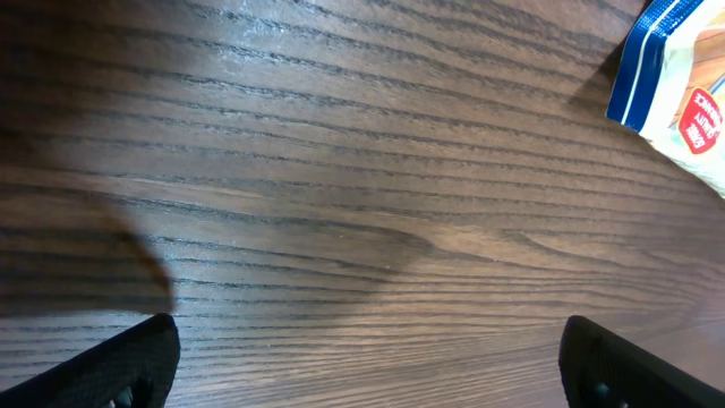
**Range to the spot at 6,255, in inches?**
That's 3.0 in.

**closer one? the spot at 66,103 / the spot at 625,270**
Looks like the spot at 66,103.

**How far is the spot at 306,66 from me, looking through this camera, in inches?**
Around 3.5 in.

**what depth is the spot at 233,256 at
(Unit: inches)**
4.0 in, roughly.

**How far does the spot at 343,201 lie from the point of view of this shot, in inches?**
It's 4.3 in away.

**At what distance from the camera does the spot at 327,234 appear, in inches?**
I'd estimate 4.4 in.

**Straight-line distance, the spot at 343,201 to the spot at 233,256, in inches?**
Roughly 1.4 in in a straight line.

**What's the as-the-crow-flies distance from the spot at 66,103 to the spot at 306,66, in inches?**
1.9 in or so.

